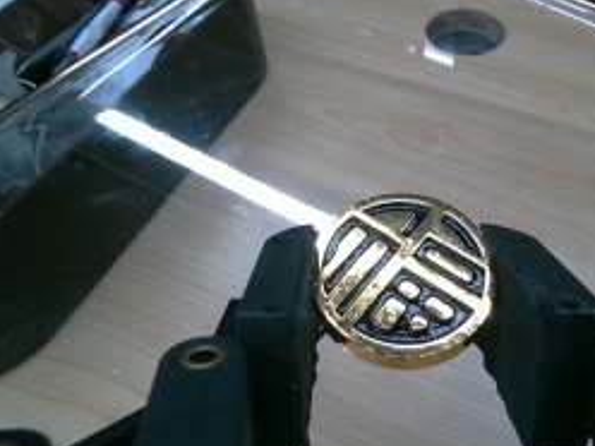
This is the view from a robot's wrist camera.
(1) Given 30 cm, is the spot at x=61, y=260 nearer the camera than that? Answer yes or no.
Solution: Yes
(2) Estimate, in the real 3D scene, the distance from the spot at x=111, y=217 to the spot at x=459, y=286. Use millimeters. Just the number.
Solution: 192
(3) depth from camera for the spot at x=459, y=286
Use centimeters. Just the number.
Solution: 8.6
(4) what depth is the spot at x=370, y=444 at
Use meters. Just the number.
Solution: 0.190
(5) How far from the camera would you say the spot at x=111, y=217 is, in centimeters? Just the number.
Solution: 24.3
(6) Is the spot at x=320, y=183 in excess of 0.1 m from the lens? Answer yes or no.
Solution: Yes
